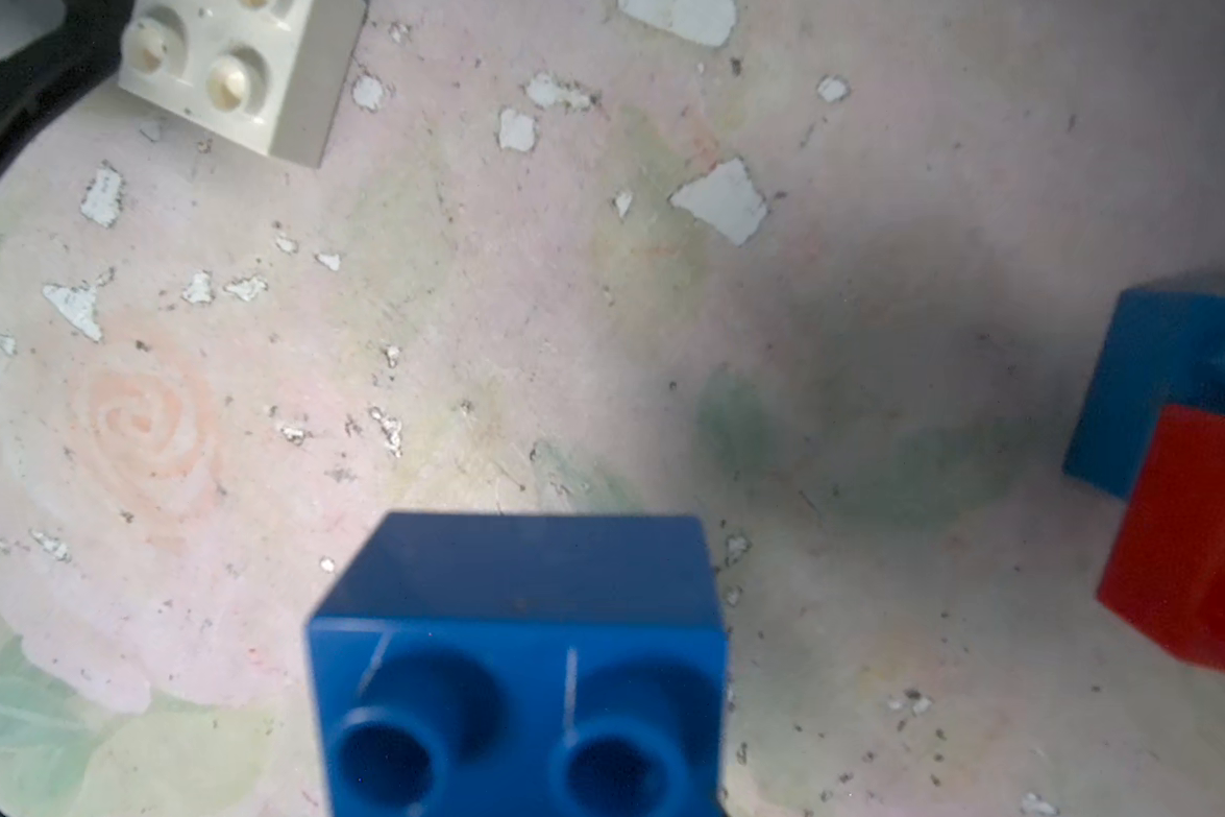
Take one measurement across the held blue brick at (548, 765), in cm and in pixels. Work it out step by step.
True size ~ 3.2 cm
Endpoints: (323, 762), (719, 768)
Apparent size = sqrt((719 - 323)**2 + (768 - 762)**2) = 396 px
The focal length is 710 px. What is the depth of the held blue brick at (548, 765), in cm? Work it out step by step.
Depth = focal length * true size / apparent size = 710 * 3.2 / 396 = 5.7 cm
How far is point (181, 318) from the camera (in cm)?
15.6
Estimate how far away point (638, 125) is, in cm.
13.3
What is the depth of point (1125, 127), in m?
0.120
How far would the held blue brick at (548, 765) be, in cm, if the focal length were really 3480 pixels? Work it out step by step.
Depth = focal length * true size / apparent size = 3480 * 3.2 / 396 = 28.1 cm
